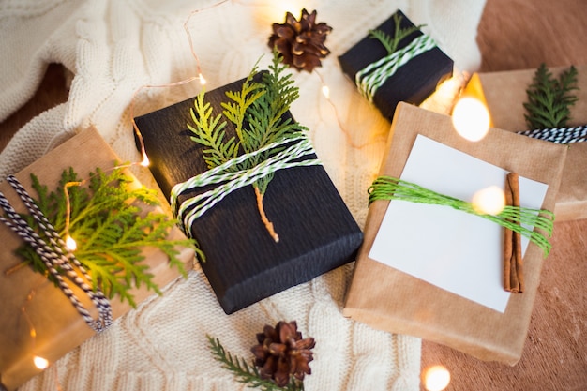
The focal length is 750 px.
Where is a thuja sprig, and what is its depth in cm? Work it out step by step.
Pixel: (248, 125)
Endpoints: (233, 168), (276, 52)
Size in the image = sqrt((276 - 233)**2 + (168 - 52)**2) = 124 px
Actual size ~ 8.6 cm
Distance from the camera = focal length * actual size / size in the image = 750 * 8.6 / 124 = 52.0 cm
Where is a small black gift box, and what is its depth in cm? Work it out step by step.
Pixel: (241, 221)
Endpoints: (136, 118), (323, 272)
Size in the image = sqrt((323 - 136)**2 + (272 - 118)**2) = 242 px
Actual size ~ 16.2 cm
Distance from the camera = focal length * actual size / size in the image = 750 * 16.2 / 242 = 50.2 cm
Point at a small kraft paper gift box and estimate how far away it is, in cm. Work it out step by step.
Pixel: (452, 242)
Endpoints: (435, 341), (450, 118)
Size in the image = sqrt((450 - 435)**2 + (341 - 118)**2) = 224 px
Actual size ~ 15.4 cm
Distance from the camera = focal length * actual size / size in the image = 750 * 15.4 / 224 = 51.6 cm
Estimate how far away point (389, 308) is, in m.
0.50
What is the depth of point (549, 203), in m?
0.53
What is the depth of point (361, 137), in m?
0.58
